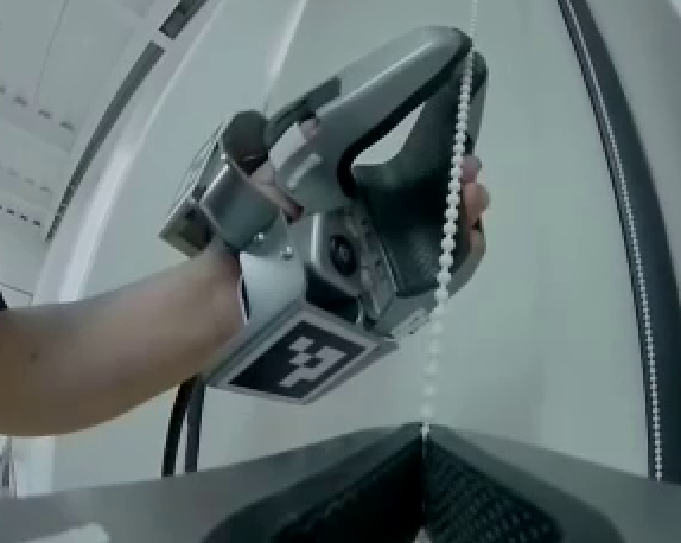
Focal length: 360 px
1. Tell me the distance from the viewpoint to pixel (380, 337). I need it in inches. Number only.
7.0
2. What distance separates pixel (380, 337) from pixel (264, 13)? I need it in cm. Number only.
107.0
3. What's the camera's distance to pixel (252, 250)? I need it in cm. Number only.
17.4
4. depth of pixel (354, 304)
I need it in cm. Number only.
16.7
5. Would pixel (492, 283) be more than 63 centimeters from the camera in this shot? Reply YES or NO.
NO
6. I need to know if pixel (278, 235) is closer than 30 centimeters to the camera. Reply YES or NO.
YES
